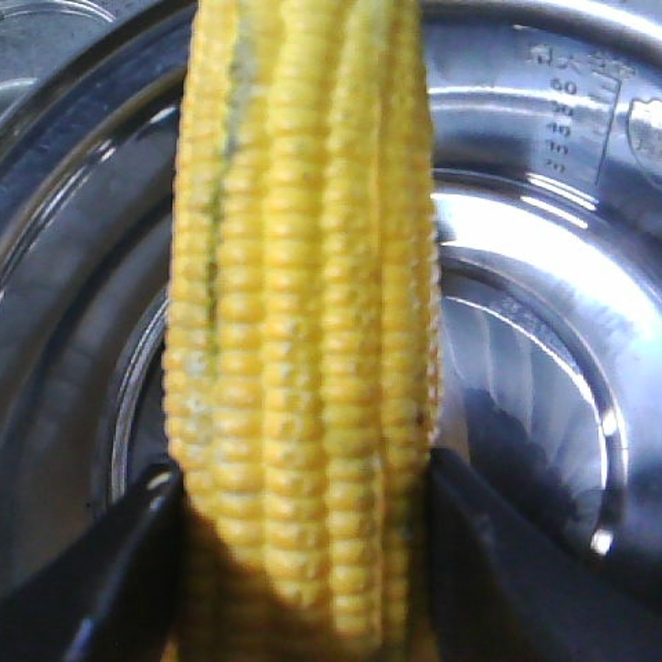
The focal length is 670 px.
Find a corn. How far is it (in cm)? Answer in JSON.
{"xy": [302, 355], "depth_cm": 8.8}
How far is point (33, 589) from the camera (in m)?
0.08
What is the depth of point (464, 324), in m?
0.22
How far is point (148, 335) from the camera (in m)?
0.21
